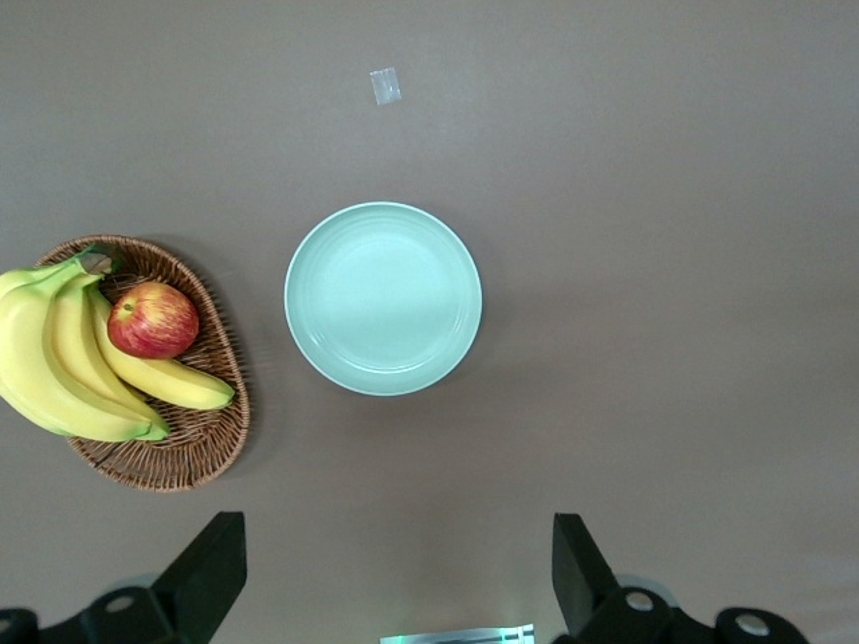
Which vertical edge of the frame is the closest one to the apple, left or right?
left
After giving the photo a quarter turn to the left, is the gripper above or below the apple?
above
